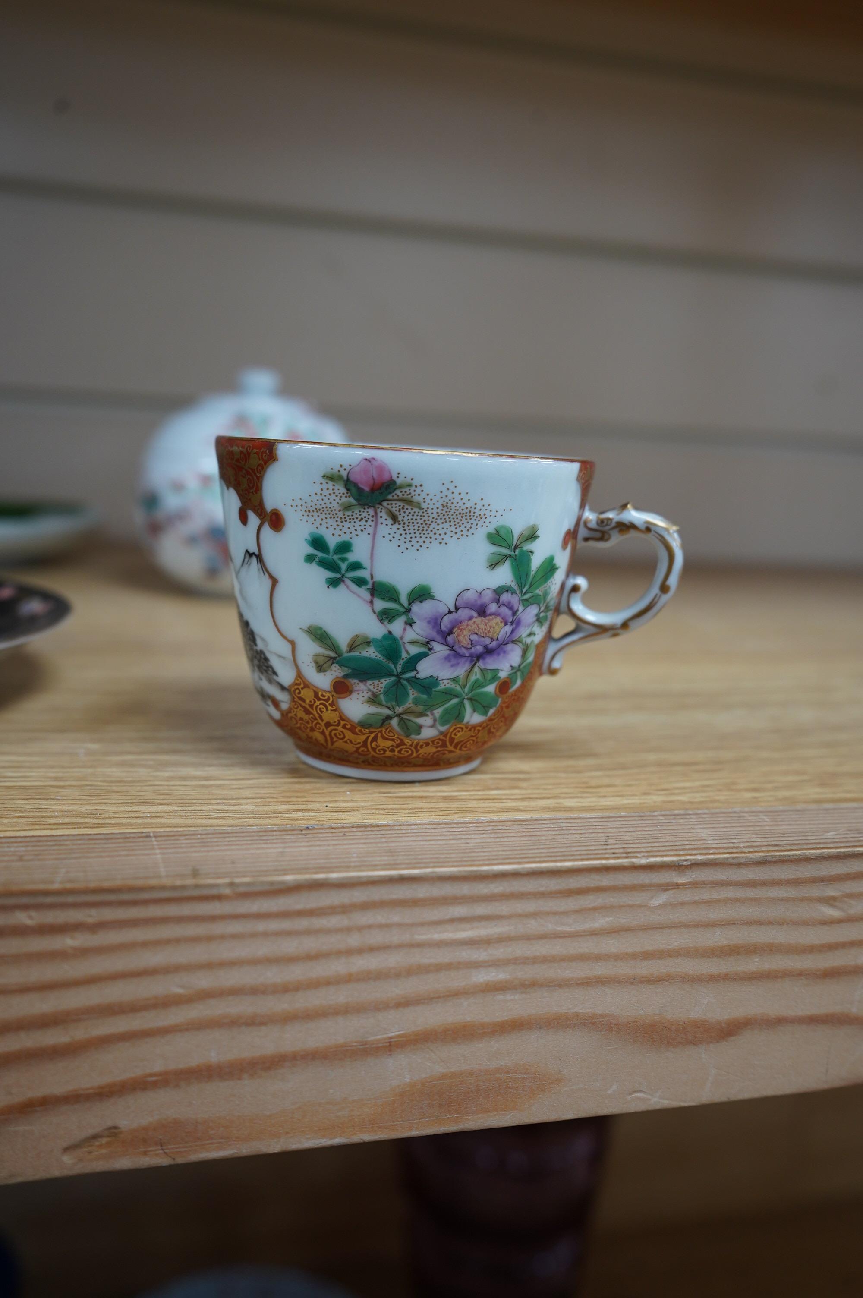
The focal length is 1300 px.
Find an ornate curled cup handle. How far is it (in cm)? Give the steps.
Pixel: (634, 612)
Endpoints: (553, 674), (658, 515)
Span in pixels = √((658 - 553)² + (674 - 515)²) = 191 px
Actual span ≈ 4.3 cm
Depth = focal length × actual span / span in pixels = 1300 × 4.3 / 191 = 29.3 cm
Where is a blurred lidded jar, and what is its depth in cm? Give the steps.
Pixel: (197, 478)
Endpoints: (156, 563), (275, 374)
Span in pixels = √((275 - 156)² + (563 - 374)²) = 223 px
Actual span ≈ 8.1 cm
Depth = focal length × actual span / span in pixels = 1300 × 8.1 / 223 = 47.2 cm
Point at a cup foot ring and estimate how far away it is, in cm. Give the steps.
Pixel: (385, 774)
Endpoints: (300, 760), (474, 770)
Span in pixels = √((474 - 300)² + (770 - 760)²) = 174 px
Actual span ≈ 3.8 cm
Depth = focal length × actual span / span in pixels = 1300 × 3.8 / 174 = 28.4 cm
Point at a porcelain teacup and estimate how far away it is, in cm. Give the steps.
Pixel: (411, 592)
Endpoints: (240, 604), (676, 573)
Span in pixels = √((676 - 240)² + (604 - 573)²) = 437 px
Actual span ≈ 8.9 cm
Depth = focal length × actual span / span in pixels = 1300 × 8.9 / 437 = 26.5 cm
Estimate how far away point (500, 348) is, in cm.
63.3
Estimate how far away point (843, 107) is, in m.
0.626
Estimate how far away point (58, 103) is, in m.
0.550
